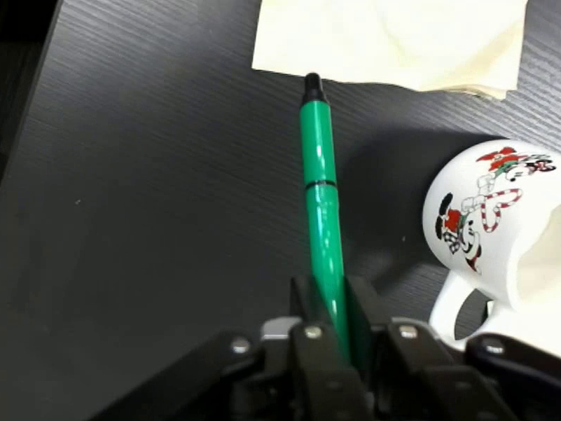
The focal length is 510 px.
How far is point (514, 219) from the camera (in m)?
0.269
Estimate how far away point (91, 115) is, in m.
0.327
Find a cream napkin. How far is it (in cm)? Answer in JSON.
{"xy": [419, 44], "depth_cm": 32.5}
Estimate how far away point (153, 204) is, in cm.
35.1
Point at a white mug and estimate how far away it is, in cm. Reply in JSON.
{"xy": [543, 202], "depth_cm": 26.1}
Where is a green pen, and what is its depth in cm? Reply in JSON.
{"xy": [323, 205], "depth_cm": 17.7}
